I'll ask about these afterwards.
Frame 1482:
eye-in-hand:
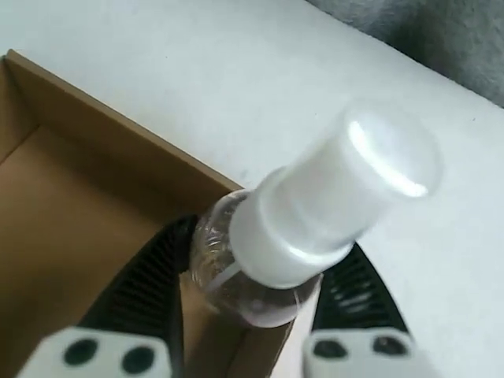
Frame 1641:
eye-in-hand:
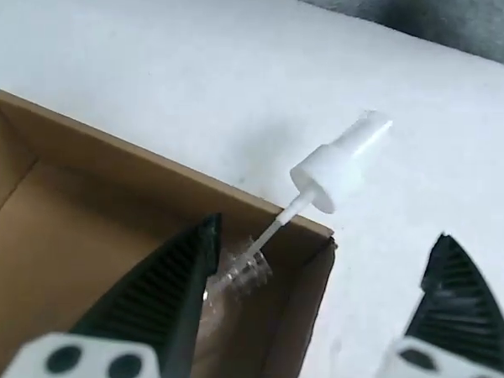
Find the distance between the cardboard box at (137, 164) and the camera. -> about 16.8 centimetres
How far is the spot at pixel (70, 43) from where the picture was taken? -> about 24.5 centimetres
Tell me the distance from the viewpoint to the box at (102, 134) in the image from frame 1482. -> about 16.5 centimetres
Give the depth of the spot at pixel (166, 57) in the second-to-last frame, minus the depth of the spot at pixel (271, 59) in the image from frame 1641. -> -3.3 centimetres
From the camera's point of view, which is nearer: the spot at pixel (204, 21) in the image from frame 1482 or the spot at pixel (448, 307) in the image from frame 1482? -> the spot at pixel (448, 307) in the image from frame 1482
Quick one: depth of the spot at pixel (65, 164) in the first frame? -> about 18.3 centimetres
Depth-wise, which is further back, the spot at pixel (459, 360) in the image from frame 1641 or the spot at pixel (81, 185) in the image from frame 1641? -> the spot at pixel (81, 185) in the image from frame 1641
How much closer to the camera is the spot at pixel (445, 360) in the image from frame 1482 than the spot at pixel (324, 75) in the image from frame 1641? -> 5.9 centimetres
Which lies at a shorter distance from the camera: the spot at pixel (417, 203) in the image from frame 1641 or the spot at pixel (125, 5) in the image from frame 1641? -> the spot at pixel (417, 203) in the image from frame 1641
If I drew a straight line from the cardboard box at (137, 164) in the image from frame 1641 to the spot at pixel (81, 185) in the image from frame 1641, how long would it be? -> about 5.3 centimetres
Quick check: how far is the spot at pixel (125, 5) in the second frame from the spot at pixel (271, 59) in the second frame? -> about 10.9 centimetres
